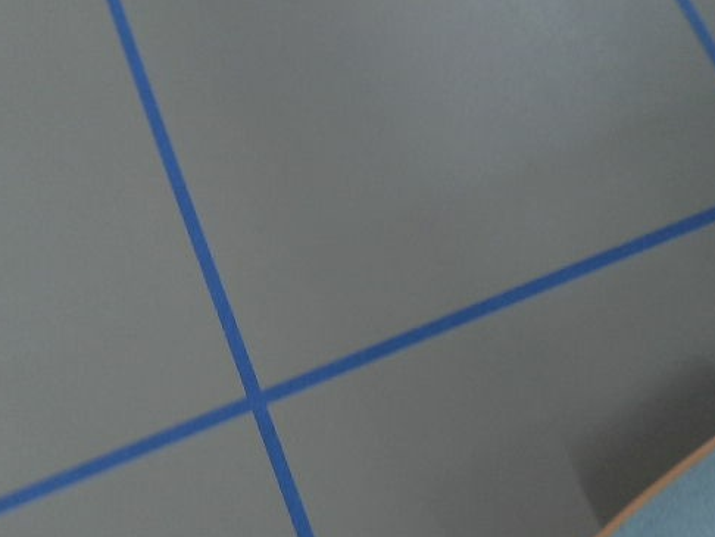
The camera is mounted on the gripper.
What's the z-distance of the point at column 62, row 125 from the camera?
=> approx. 49.5 centimeters
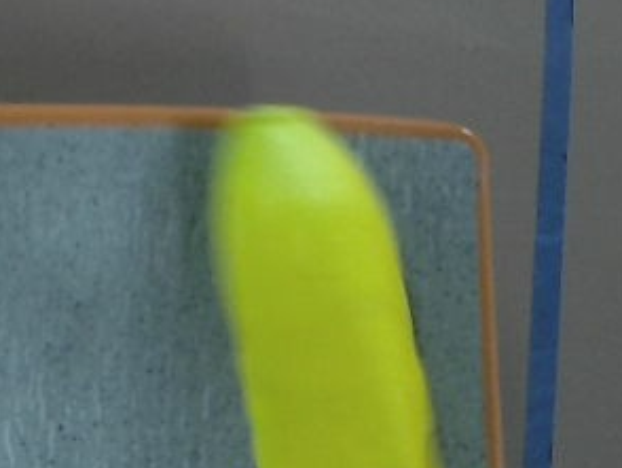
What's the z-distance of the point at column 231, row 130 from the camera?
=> approx. 20.6 centimeters
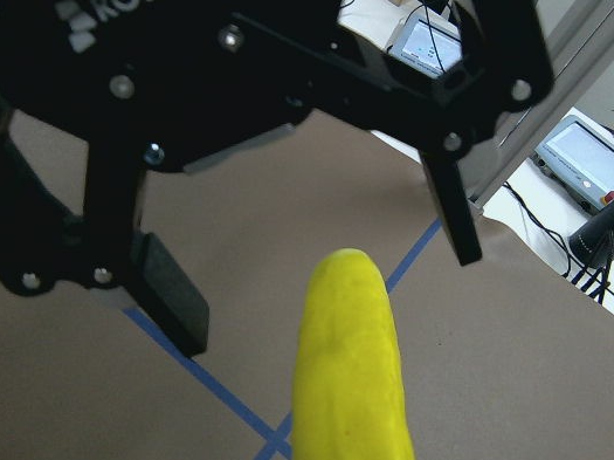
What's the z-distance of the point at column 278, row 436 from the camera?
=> approx. 42.4 centimeters
